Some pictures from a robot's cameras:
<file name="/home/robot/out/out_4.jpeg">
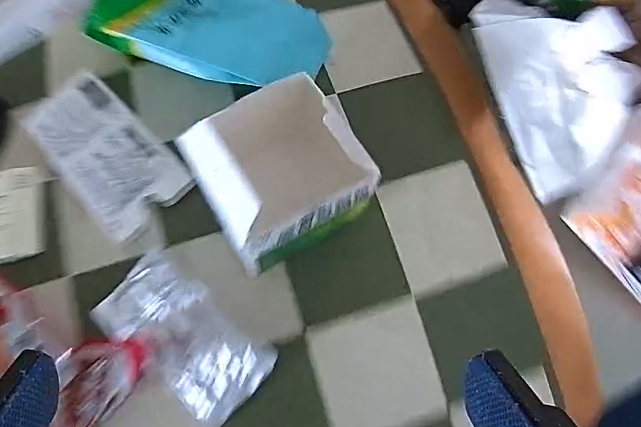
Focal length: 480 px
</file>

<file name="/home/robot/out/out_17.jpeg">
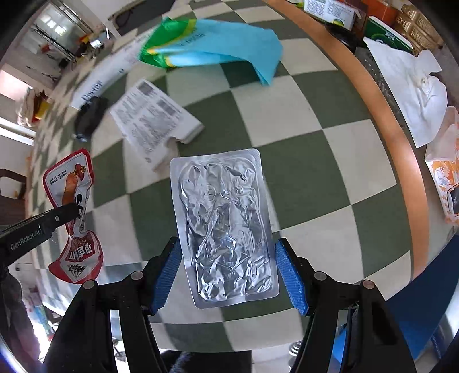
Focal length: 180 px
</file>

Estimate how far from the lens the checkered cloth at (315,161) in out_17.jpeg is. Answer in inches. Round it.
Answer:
6in
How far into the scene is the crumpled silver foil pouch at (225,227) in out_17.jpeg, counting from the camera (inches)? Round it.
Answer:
4in
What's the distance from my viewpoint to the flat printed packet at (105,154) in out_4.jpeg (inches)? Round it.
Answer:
13in
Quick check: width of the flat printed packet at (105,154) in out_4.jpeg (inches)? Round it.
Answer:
3in
